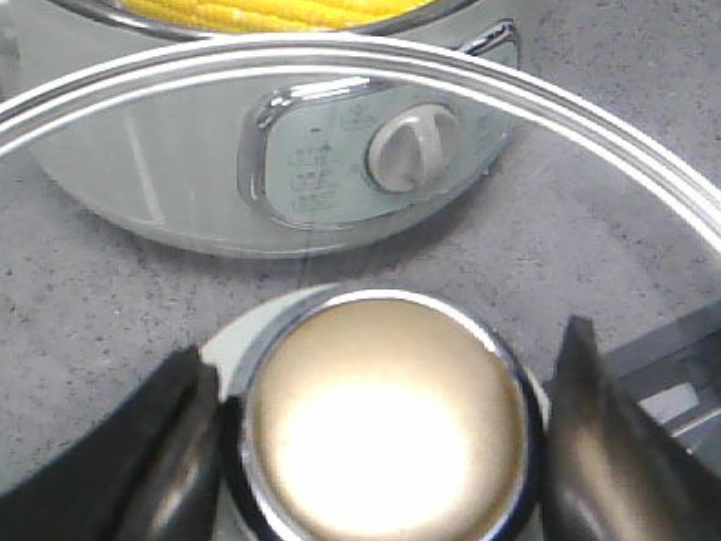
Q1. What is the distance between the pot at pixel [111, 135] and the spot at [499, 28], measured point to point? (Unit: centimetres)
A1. Best guess: 15.0 centimetres.

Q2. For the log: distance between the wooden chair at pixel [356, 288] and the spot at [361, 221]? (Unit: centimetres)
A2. I can't tell, because I don't see any wooden chair.

